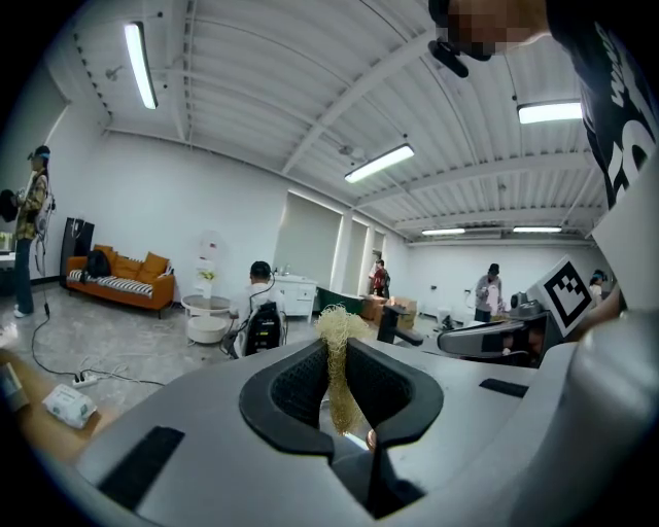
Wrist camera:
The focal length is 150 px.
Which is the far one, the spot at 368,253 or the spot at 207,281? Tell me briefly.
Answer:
That's the spot at 368,253.
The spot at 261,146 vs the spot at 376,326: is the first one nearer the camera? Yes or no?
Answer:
yes
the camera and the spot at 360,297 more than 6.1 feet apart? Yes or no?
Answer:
yes
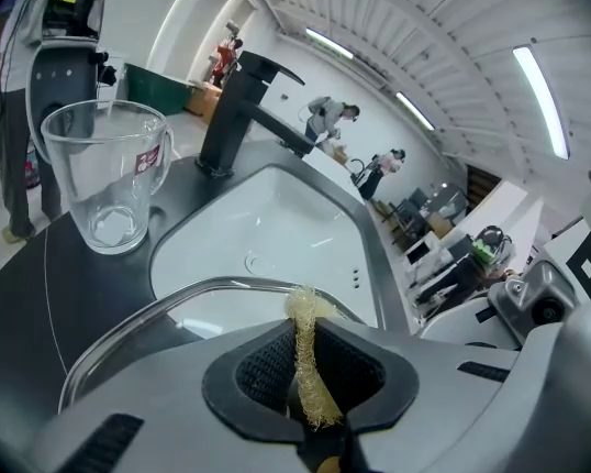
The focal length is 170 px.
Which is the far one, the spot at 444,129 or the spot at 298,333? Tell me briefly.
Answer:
That's the spot at 444,129.
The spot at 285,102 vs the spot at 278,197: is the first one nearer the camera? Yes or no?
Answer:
no
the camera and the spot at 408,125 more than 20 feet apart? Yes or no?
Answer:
no
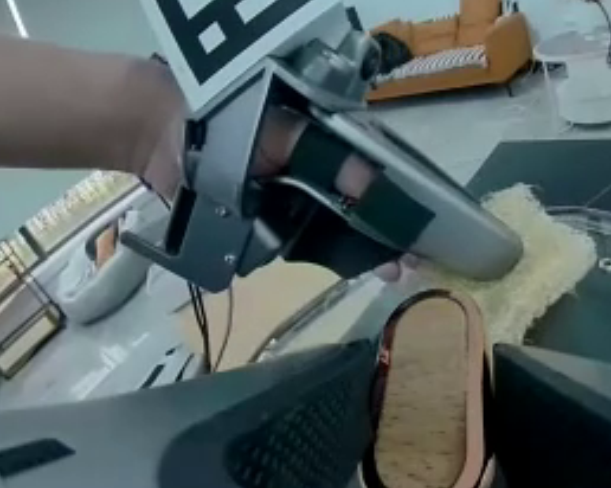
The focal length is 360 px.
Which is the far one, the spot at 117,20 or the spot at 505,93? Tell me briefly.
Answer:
That's the spot at 117,20.
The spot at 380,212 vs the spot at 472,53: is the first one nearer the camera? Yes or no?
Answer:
yes
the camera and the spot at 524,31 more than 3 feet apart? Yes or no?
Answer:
yes
